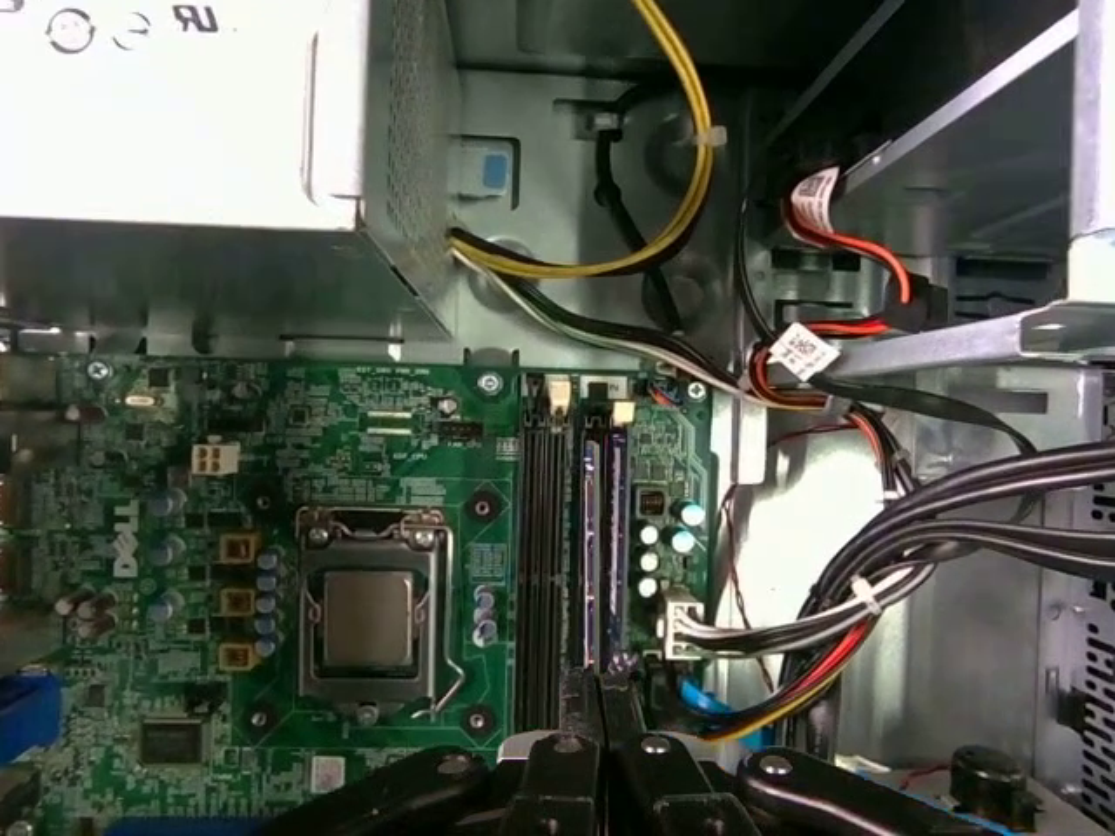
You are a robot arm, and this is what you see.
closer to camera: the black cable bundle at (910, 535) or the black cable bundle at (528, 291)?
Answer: The black cable bundle at (910, 535)
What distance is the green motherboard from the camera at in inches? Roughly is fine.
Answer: 9 inches
